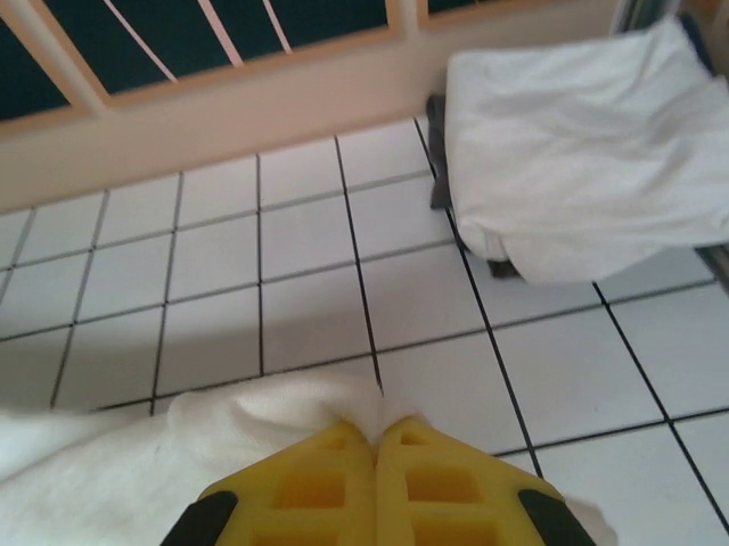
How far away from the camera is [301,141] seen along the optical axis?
56.0cm

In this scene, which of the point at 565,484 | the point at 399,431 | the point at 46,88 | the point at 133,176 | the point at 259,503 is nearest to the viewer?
the point at 259,503

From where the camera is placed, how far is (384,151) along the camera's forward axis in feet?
1.724

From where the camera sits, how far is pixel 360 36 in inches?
18.54

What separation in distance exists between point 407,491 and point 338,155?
0.507 metres

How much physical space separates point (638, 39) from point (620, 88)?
0.058m

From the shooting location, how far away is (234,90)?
0.495 metres

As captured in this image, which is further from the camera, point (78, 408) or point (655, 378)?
point (78, 408)

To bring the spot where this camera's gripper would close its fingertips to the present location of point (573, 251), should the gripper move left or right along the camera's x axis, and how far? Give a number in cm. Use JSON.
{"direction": "right", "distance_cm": 15.5}

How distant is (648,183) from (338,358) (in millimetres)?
273

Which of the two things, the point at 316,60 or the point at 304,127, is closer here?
the point at 316,60

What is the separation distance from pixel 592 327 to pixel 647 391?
0.202 feet

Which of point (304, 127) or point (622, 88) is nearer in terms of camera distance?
point (622, 88)

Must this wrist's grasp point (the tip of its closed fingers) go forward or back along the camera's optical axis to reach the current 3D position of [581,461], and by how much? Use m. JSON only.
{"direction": "forward", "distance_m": 0.221}

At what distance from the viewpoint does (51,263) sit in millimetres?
512

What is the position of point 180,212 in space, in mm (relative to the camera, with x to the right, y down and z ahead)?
(-215, -77, 526)

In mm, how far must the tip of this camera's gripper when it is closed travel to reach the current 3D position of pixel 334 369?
294

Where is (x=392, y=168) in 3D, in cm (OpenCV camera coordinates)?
(3.2, -12.3, 50.8)

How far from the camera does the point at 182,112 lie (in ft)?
1.656

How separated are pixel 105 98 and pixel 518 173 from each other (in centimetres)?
43.4

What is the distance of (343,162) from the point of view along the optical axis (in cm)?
52.8

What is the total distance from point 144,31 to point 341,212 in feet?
0.852

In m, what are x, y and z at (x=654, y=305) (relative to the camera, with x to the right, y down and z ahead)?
(0.240, 0.023, 0.368)

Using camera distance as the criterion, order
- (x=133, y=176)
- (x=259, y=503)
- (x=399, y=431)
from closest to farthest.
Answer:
(x=259, y=503)
(x=399, y=431)
(x=133, y=176)

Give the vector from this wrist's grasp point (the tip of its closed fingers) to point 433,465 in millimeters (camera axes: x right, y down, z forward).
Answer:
(9, -5, -23)

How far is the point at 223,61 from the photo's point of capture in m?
0.470

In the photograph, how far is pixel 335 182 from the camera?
51.0cm
